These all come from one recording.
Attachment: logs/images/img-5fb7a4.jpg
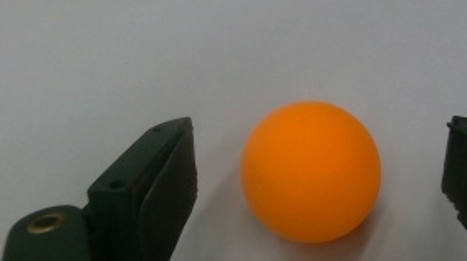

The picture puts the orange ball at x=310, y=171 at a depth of 8.7 cm.
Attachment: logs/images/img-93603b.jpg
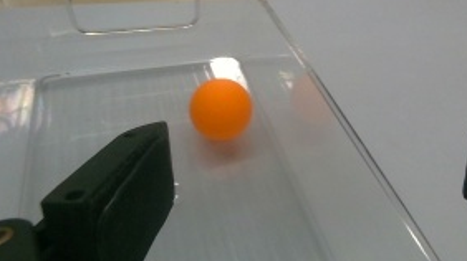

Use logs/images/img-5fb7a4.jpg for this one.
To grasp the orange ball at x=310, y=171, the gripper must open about 3.6 cm.
